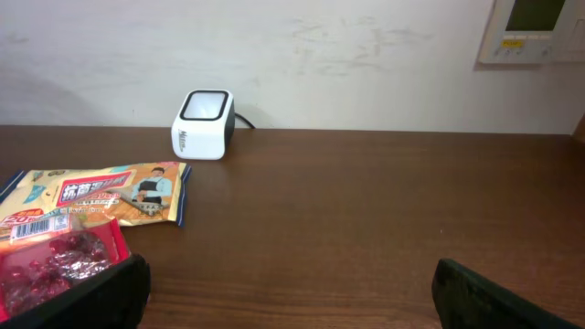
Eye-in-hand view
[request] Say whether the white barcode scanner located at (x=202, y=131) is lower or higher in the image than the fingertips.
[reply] Higher.
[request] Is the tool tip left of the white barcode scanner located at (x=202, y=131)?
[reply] No.
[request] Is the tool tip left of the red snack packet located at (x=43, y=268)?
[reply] No.
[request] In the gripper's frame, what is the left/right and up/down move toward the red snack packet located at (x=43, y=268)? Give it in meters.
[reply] Left: 0.212 m, then down: 0.115 m.
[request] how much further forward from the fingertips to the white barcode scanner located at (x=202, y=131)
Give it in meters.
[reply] 0.391 m.
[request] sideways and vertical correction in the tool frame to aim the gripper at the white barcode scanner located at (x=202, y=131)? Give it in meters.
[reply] Left: 0.146 m, then down: 0.082 m.
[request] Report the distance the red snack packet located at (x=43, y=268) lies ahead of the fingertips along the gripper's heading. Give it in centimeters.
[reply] 11.8 cm.
